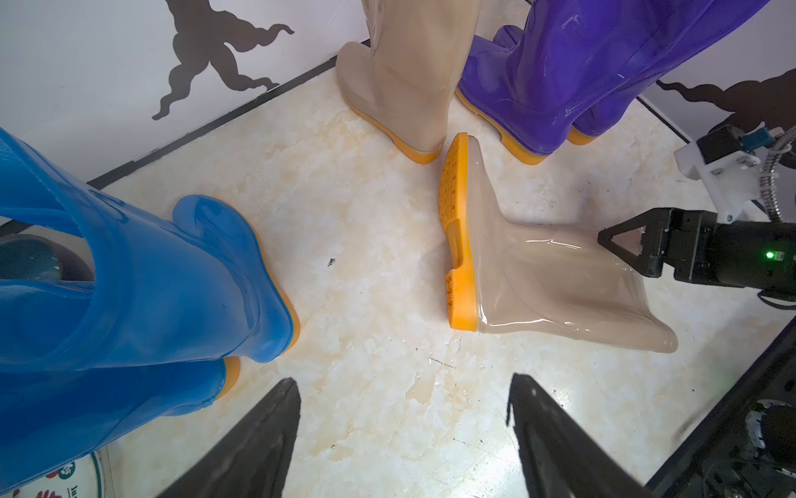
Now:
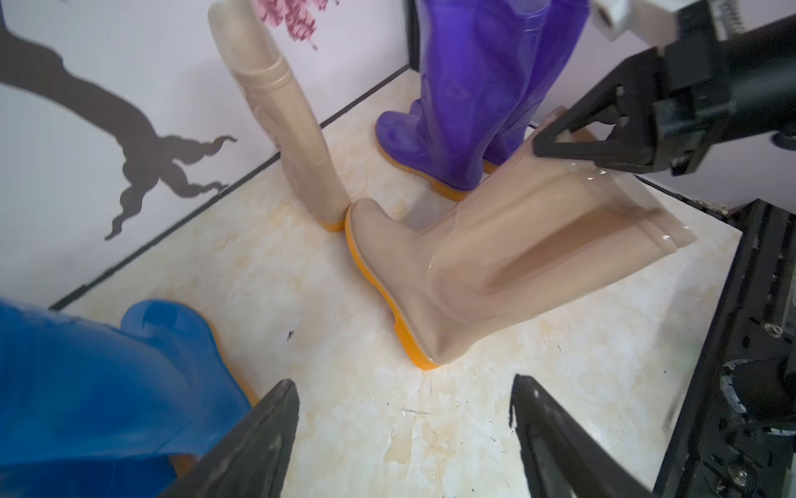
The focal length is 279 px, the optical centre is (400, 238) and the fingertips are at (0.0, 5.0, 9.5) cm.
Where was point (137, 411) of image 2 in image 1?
[211, 320]
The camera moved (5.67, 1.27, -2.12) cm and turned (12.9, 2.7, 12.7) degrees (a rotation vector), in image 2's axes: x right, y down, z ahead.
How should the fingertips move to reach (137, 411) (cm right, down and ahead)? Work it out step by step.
Same point in image 1: (211, 320)
Lens distortion: small
Corrected for the turn = (211, 320) rotated by (-12.9, -2.7, -12.7) degrees = (201, 448)
Parallax in x = 201 - 137 = 64 px
Pixels from centre = 201 - 400 = -199 px
Depth = (focal length * move right - pixels from centre * move ahead) / parallax = (279 * 5.67 - (-199) * (-2.12)) / 64 = (1581.93 - 421.88) / 64 = 1160.05 / 64 = 18.1 cm
Right of the camera: about -17.1 cm
Down from the camera: about 10.6 cm
From the fingertips = (right, down, depth) - fingertips = (-17.1, 10.6, 18.1) - (0.0, 5.0, 9.5) = (-17.1, 5.6, 8.6) cm
Is that point where the fingertips would close? no
